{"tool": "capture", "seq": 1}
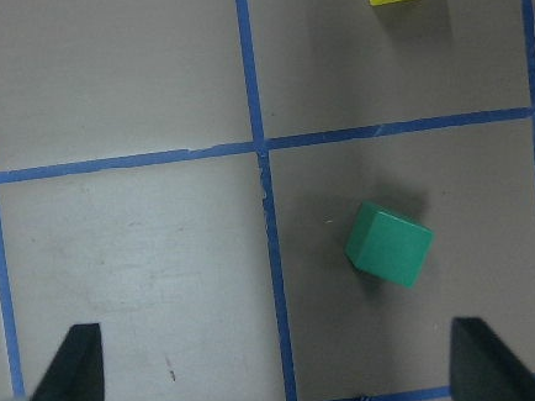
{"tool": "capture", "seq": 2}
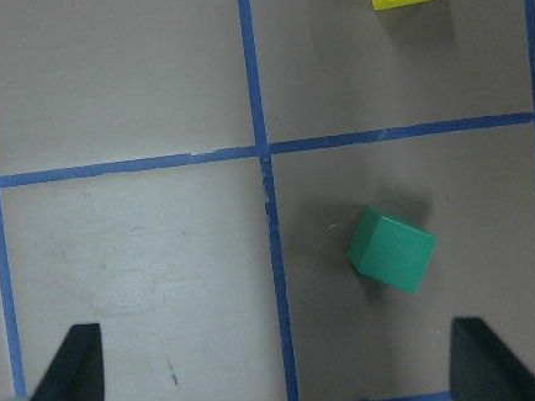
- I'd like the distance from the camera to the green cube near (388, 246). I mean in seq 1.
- about 17.8 in
